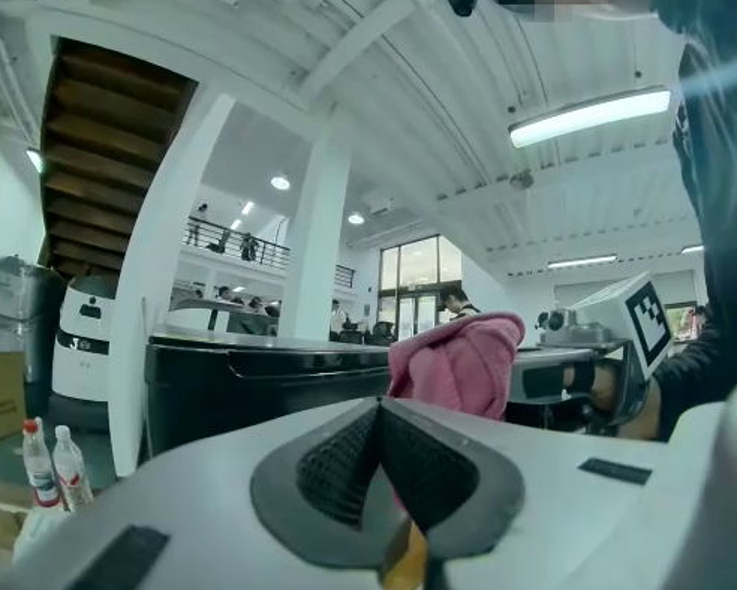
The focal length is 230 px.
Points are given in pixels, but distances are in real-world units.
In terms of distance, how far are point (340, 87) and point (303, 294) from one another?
153.5cm

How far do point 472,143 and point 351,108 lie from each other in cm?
109.7

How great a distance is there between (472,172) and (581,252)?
268.2 cm

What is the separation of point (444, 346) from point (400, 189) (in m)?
2.267

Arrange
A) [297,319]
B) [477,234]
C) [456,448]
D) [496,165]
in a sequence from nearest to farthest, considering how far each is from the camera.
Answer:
[456,448] < [297,319] < [496,165] < [477,234]

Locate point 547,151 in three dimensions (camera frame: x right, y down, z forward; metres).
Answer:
(1.657, -1.320, 1.533)

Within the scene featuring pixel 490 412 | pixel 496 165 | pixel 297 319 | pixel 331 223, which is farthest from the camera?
pixel 496 165

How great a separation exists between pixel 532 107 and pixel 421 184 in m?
1.321

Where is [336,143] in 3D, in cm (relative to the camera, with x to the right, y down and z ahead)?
(-24.0, -110.2, 144.6)

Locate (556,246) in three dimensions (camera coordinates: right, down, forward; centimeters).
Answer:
(317.6, -80.4, 310.8)

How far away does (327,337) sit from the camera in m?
1.301

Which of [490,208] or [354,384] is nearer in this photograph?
[354,384]

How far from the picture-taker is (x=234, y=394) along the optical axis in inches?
7.22

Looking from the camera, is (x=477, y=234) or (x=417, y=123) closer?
(x=417, y=123)

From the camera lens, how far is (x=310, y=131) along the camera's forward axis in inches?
57.17

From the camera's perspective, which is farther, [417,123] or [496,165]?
[496,165]

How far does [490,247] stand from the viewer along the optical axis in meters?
3.767

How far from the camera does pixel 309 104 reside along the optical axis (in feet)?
4.131

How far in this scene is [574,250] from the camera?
116.29 inches

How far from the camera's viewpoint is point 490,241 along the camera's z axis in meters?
3.535

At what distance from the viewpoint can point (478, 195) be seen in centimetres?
223.4

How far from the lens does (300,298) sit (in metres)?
1.201

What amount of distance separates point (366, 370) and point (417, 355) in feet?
0.566
